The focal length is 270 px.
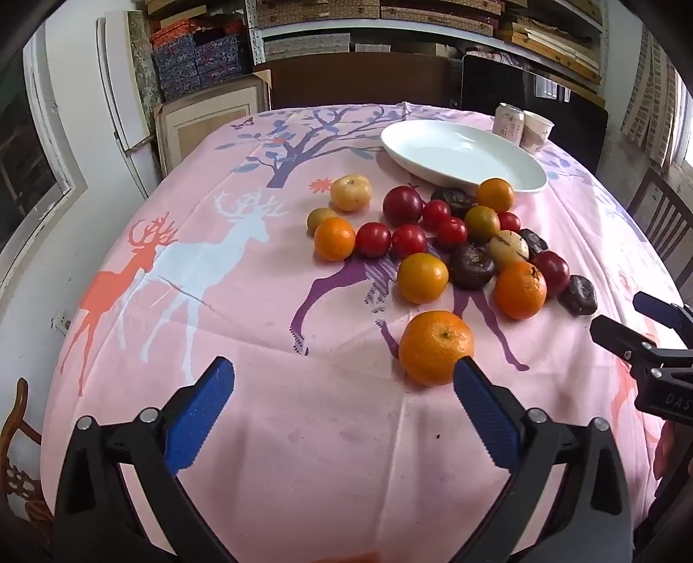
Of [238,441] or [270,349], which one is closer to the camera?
[238,441]

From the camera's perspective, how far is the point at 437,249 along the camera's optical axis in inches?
9.17

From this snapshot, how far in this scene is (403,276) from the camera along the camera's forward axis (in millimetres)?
184

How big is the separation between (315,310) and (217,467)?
0.435 ft

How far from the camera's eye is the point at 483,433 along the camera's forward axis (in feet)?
0.251

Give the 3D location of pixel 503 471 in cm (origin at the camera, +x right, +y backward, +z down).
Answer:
(9.9, -11.2, 11.5)

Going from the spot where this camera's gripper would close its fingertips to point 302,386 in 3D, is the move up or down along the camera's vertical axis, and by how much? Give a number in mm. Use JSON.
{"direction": "down", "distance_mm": 29}

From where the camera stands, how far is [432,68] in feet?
2.747

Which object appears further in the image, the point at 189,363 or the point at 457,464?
the point at 189,363

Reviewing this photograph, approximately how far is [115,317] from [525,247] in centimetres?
38.2

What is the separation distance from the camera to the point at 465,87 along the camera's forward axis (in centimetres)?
83.1

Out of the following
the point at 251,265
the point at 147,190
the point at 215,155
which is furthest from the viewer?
the point at 147,190

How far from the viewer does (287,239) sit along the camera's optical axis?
249mm

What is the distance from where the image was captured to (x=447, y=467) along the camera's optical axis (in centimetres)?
12.1

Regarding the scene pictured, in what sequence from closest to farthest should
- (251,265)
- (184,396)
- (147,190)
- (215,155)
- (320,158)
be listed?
(184,396) < (251,265) < (320,158) < (215,155) < (147,190)

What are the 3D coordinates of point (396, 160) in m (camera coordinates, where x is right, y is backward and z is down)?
(0.066, -0.301, -0.155)

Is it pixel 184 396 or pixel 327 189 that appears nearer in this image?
pixel 184 396

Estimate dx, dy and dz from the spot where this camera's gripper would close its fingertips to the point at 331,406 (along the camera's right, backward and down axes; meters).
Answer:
(-0.007, -0.021, 0.039)

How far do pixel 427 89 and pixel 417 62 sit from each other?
0.473 feet

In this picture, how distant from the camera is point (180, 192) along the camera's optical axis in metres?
0.321

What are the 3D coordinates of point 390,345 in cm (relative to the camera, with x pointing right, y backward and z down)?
(3.3, -17.7, 4.1)

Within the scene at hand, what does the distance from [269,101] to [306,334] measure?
1.168 metres

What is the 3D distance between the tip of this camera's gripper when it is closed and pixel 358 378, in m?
0.042

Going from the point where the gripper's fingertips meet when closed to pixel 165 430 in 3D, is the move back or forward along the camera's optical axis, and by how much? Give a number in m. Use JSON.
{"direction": "back", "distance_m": 0.073}

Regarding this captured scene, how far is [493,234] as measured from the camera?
0.702 ft

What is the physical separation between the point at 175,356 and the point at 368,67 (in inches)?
49.14

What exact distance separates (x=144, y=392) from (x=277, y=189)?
0.873 feet
